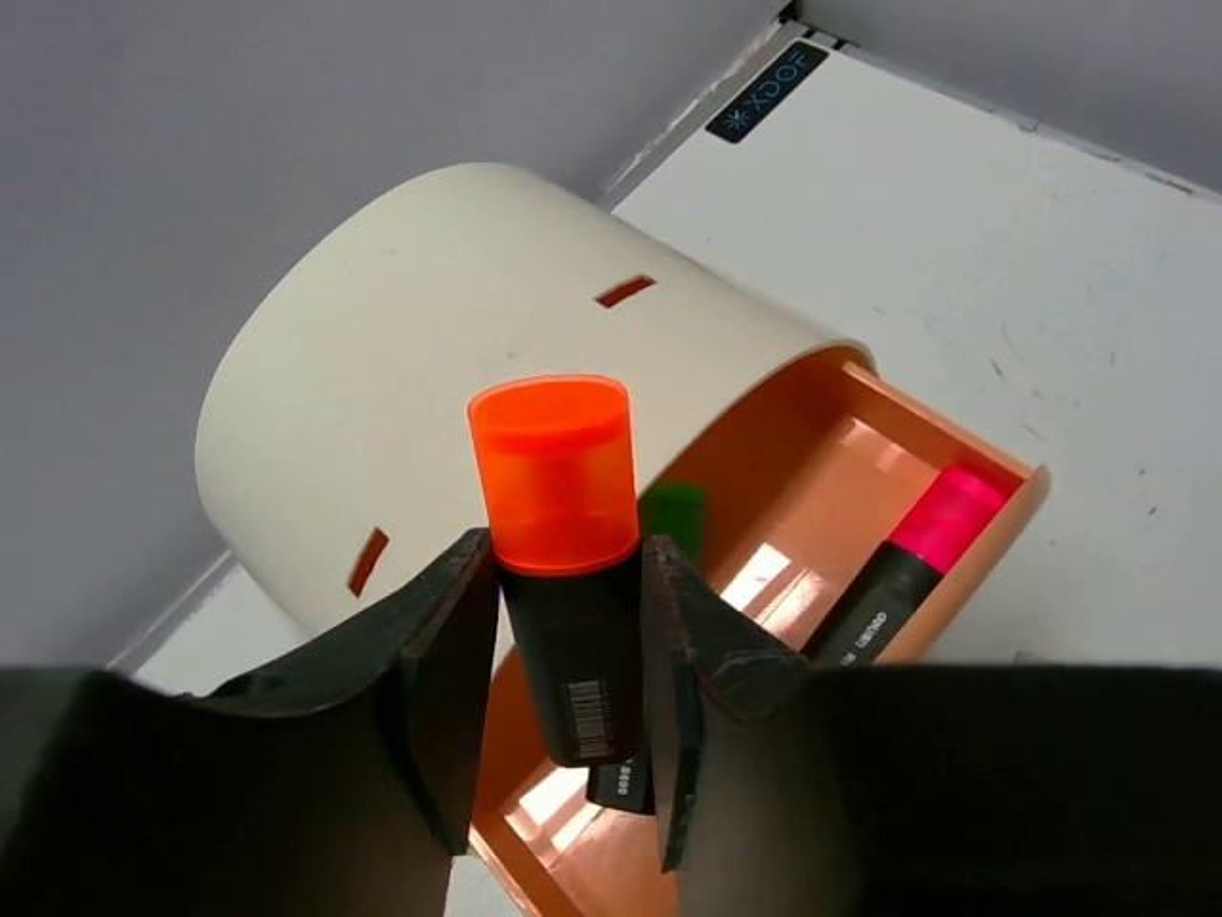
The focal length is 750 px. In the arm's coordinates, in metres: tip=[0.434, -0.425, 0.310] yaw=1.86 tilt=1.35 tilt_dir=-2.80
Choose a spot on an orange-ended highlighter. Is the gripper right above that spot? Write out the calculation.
Orange-ended highlighter: at (554, 434)
Going straight down, the gripper lands at: (569, 550)
Offset right in the picture ≈ 0.007 m
Offset up in the picture ≈ 0.007 m
Picture right, in the arm's axes = (cos(yaw), sin(yaw)) = (cos(1.86), sin(1.86)) = (-0.285, 0.958)
Picture up, in the arm's axes = (-sin(yaw), cos(yaw)) = (-0.958, -0.285)
Move = offset right · picture right + offset up · picture up = 0.007 · (-0.285, 0.958) + 0.007 · (-0.958, -0.285) = (-0.009, 0.005) m
Goal = tip + move = (0.434, -0.425) + (-0.009, 0.005) = (0.425, -0.420) m
Length of the move = √((-0.009)² + 0.005²) = 0.010 m
Lined up (within 0.02 m)? 0.010 < 0.02, so yes
